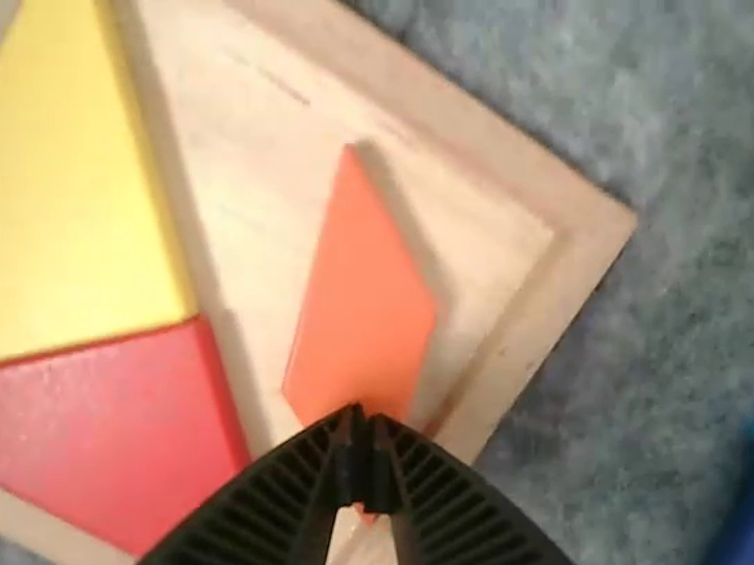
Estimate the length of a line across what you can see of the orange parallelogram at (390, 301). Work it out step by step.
True span: about 2.6 cm
Edge pixels: (310, 280), (436, 313)
Span in pixels = sqrt((436 - 310)^2 + (313 - 280)^2) = 130 px
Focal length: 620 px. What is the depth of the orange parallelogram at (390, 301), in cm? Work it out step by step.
Distance = focal length * true span / span in pixels = 620 * 2.6 / 130 = 12.4 cm
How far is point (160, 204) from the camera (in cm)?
11.6
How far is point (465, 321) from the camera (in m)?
0.12
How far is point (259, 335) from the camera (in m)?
0.12
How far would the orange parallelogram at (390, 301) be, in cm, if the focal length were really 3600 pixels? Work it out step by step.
Distance = focal length * true span / span in pixels = 3600 * 2.6 / 130 = 72.0 cm
